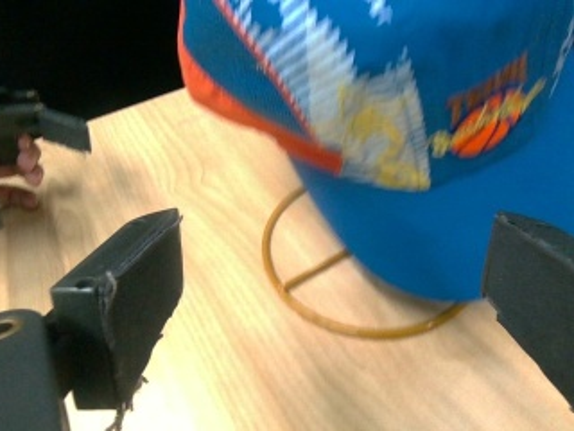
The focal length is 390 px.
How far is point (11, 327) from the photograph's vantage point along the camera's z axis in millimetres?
61

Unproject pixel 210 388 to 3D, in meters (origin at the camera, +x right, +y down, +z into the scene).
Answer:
(-0.044, 0.099, 0.224)

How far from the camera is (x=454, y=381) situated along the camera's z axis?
0.697 ft

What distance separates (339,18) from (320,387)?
186 millimetres

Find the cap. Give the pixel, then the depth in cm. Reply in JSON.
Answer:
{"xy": [454, 135], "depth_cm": 15.5}

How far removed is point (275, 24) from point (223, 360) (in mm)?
189

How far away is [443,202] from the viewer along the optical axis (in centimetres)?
19.1

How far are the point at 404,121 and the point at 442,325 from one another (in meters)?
0.148

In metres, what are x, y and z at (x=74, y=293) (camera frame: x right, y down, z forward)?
(-0.034, 0.012, 0.062)

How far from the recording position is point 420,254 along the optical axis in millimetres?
203

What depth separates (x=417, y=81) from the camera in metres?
0.126

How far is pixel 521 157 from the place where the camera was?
0.623 ft

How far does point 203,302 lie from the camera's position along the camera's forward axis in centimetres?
26.6

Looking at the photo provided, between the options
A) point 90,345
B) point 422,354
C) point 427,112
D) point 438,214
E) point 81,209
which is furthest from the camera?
point 81,209

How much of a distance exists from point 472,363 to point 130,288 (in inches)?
8.31

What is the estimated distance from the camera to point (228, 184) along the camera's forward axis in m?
0.356

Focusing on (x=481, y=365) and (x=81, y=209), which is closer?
(x=481, y=365)

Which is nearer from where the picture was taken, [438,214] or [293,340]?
[438,214]
